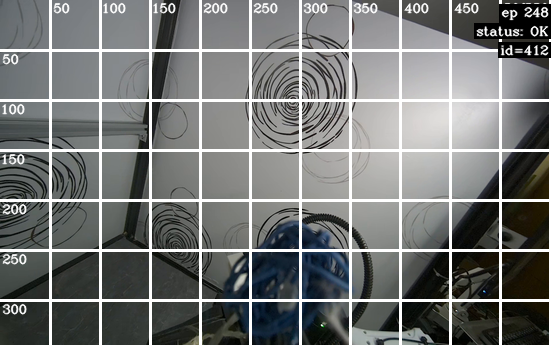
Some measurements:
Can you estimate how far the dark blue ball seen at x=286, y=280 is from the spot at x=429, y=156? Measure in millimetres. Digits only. 611
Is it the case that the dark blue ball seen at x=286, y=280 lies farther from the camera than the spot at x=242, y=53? Nope.
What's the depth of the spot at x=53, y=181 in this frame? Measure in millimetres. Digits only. 496
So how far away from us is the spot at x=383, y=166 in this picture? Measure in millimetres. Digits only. 542
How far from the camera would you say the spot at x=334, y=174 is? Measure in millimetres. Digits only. 579
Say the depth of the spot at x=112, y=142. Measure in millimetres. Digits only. 595
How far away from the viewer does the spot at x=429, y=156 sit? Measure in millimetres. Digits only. 512
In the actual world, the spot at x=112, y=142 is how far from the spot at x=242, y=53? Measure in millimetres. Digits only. 475
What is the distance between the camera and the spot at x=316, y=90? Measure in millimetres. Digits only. 546
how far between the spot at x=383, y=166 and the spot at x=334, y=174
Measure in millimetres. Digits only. 134
